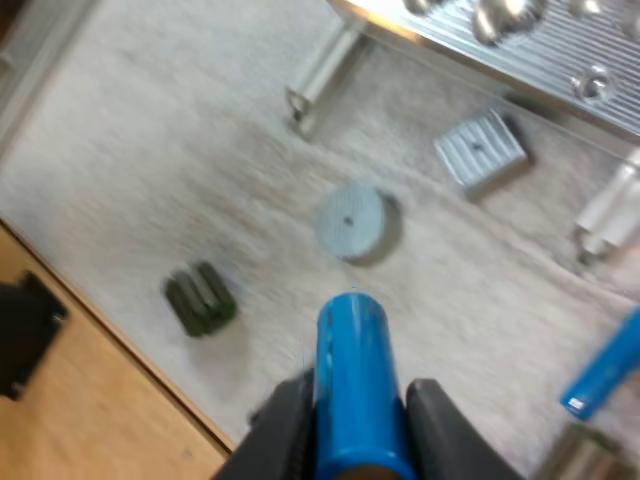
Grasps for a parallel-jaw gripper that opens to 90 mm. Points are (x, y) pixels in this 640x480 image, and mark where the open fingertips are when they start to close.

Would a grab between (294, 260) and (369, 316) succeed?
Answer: No

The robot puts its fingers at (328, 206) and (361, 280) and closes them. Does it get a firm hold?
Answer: Yes

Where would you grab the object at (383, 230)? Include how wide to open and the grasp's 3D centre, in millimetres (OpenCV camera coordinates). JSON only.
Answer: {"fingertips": [[334, 274], [394, 182]], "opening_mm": 72, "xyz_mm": [24, -14, 398]}

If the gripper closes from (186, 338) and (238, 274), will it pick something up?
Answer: Yes

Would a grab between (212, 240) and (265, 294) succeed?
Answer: No

